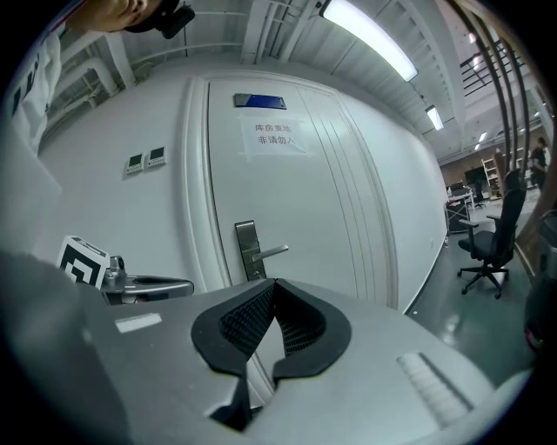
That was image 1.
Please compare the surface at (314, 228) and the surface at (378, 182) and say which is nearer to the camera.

The surface at (314, 228).

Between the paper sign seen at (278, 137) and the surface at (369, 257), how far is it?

30.3 inches.

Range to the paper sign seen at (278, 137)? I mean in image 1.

21.6 inches.

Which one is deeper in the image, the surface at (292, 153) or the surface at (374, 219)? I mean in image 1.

The surface at (374, 219).

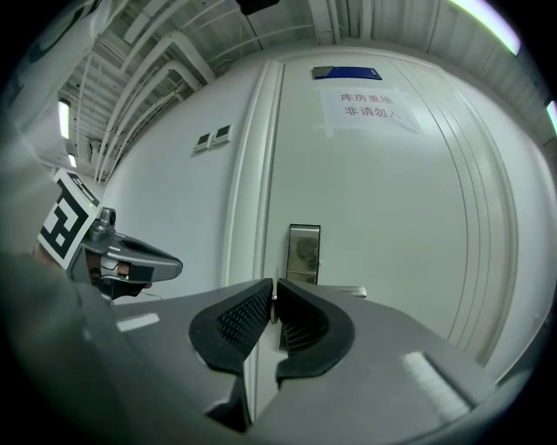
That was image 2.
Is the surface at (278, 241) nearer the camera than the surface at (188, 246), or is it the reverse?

The surface at (278, 241).

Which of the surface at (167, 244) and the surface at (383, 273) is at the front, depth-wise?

The surface at (383, 273).

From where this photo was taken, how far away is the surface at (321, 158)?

11.8 inches.

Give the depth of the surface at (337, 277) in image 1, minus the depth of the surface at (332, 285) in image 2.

11.8 inches.

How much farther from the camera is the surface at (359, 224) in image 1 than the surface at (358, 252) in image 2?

14.8 inches.

